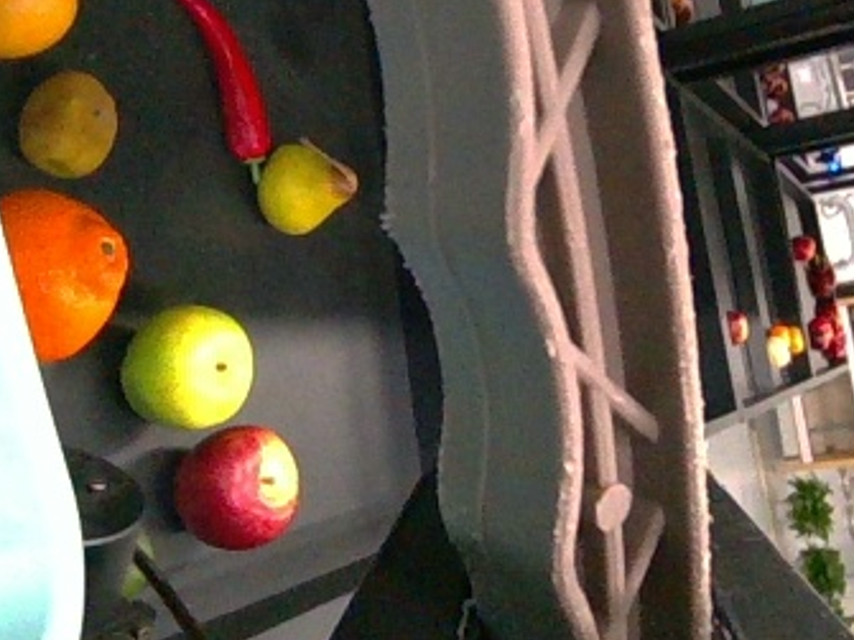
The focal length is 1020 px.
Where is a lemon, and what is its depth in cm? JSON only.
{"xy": [67, 118], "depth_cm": 59.9}
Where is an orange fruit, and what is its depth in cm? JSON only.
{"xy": [67, 253], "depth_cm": 53.0}
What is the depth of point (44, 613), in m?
0.234
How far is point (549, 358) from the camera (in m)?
0.063
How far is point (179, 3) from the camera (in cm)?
76.6
